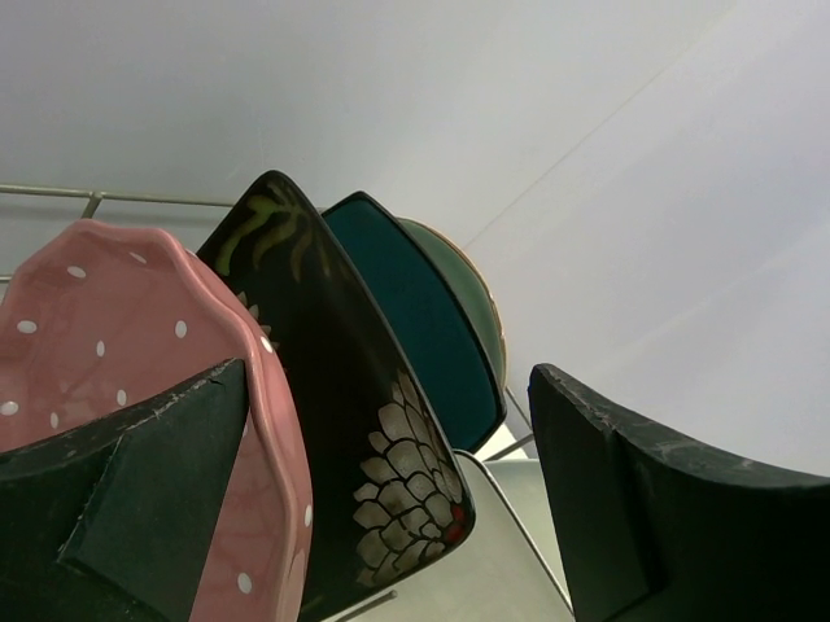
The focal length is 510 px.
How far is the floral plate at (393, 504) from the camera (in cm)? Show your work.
Physical size ≈ 19.1 cm
Opposite edges: (278, 173), (392, 583)
Size in the image = √((392 - 278)² + (583 - 173)²) = 426 px
Depth = focal length · physical size / size in the image = 510 · 19.1 / 426 = 22.9 cm
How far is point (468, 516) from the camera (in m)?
0.189
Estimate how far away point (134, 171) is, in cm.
26.6
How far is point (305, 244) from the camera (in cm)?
24.0
